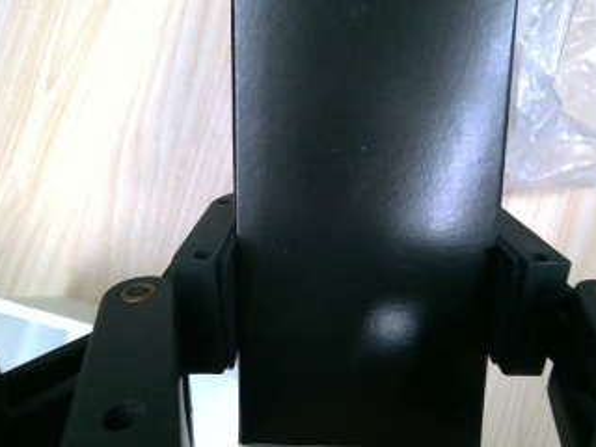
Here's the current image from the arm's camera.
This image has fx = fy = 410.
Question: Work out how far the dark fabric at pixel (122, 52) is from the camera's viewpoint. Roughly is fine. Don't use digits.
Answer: Dark fabric not found

Question: In this picture, how far from the camera is the box at pixel (371, 168)? Roughly is fine. Don't use digits.
Answer: Eight centimetres

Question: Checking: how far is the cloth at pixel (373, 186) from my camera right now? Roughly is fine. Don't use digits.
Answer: Not found

Question: please estimate depth for the surface at (196, 69)
Roughly is fine. Don't use digits.
Answer: Twenty-seven centimetres

Question: Where along the depth axis is the surface at (267, 30), counting from the camera? Roughly is fine. Don't use digits.
Answer: Eight centimetres

